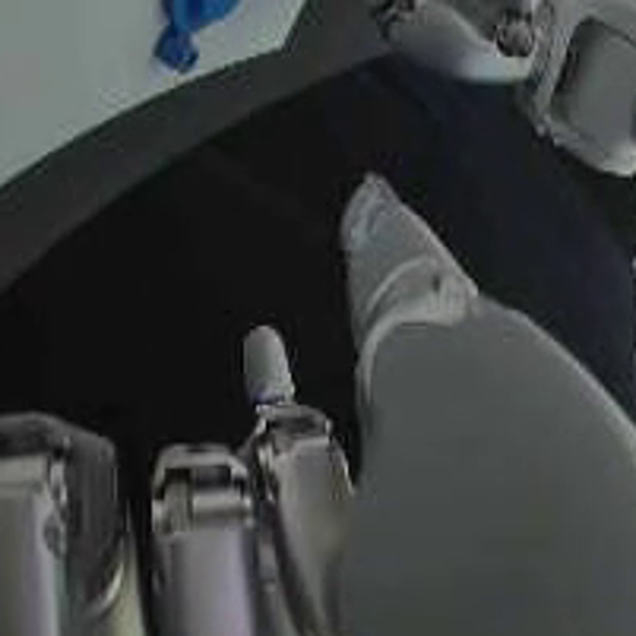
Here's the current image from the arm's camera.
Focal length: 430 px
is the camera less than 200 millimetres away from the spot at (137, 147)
no
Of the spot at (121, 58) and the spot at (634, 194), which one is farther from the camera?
the spot at (634, 194)
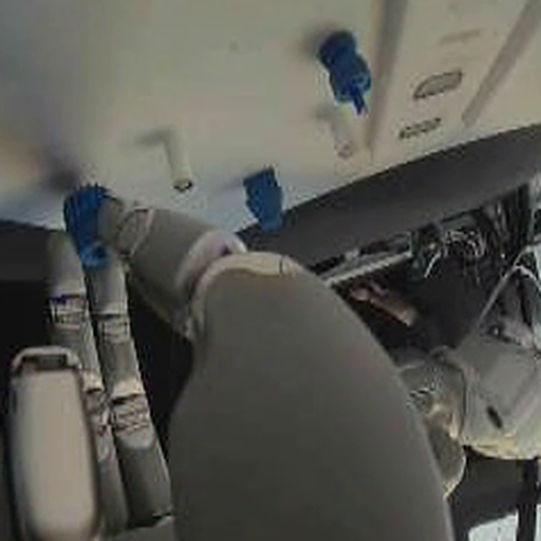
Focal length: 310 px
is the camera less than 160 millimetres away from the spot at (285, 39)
yes
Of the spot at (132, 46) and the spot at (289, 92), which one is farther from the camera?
the spot at (289, 92)
